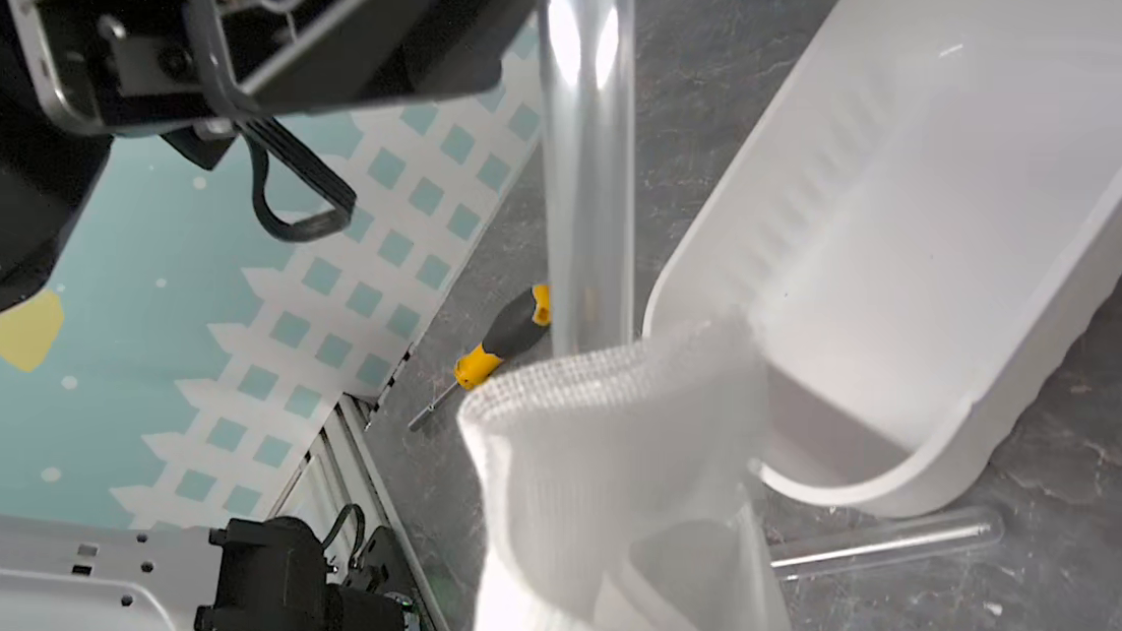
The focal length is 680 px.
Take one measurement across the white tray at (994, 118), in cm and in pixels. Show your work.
True size: about 16.8 cm
Edge pixels: (798, 63), (1114, 282)
Size in pixels = sqrt((1114 - 798)^2 + (282 - 63)^2) = 384 px
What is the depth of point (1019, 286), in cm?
29.3
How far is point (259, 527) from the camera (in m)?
0.41
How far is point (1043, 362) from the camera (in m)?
0.25
